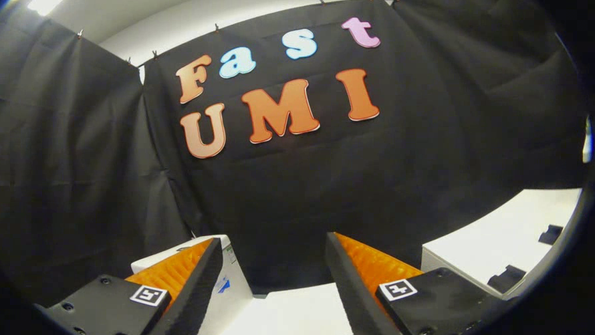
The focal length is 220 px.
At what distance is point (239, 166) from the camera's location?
1.173 meters

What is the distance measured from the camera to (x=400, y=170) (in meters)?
1.041

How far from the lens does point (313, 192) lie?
1116 mm

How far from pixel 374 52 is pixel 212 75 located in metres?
0.983

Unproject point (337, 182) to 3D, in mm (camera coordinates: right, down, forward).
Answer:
(202, 86, 1094)

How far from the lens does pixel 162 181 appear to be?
4.069 ft

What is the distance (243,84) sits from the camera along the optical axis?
1.141m

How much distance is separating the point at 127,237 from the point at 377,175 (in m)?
1.439

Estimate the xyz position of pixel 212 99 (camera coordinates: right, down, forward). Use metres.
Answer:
(-0.497, -0.462, 1.171)

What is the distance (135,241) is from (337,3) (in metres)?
2.143

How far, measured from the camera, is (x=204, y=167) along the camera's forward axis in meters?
1.204

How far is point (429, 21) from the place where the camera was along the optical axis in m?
0.878

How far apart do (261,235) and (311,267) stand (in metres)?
0.366

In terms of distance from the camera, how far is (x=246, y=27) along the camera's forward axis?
112.2cm

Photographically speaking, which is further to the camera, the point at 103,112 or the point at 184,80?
the point at 184,80

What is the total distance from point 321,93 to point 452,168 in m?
0.861

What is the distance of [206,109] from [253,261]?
42.54 inches

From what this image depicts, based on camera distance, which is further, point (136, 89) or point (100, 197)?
point (136, 89)

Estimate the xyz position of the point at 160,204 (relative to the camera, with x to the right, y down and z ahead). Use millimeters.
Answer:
(-857, 292, 1183)

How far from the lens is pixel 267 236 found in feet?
3.835
